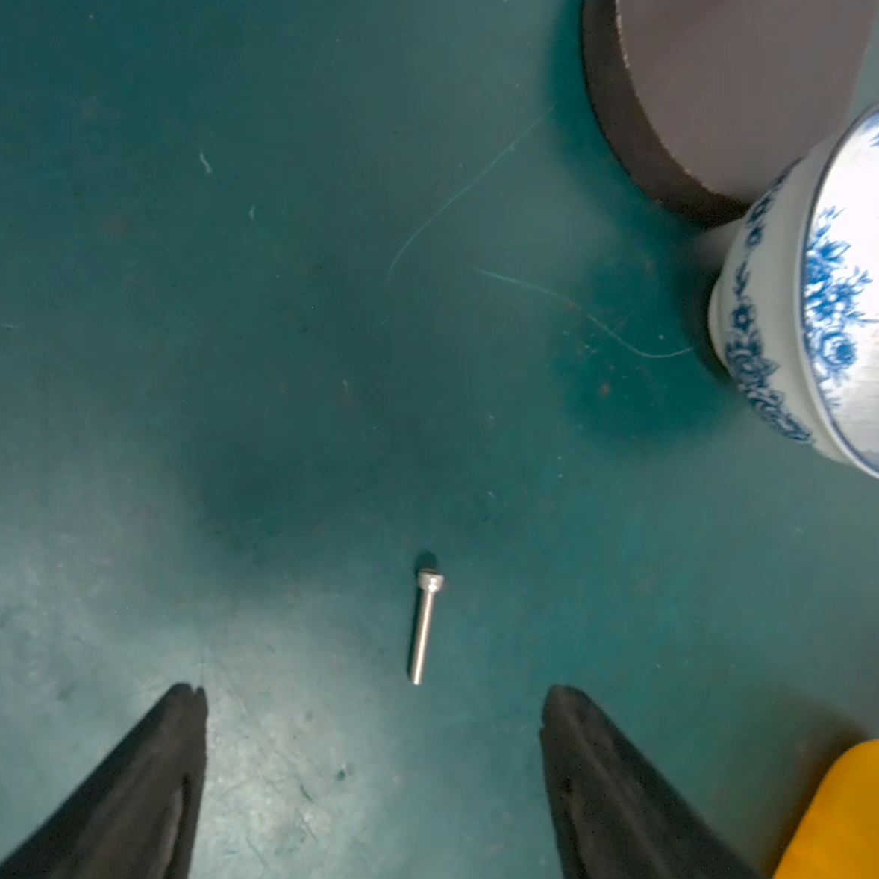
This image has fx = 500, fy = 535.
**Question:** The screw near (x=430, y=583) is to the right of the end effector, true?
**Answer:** Yes

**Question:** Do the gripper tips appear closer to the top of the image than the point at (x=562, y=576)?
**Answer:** No

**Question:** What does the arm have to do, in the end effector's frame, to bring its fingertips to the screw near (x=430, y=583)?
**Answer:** 0.7 inches right, then 1.0 inches down, then 2.5 inches forward

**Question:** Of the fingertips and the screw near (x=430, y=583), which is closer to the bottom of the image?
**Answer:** The fingertips

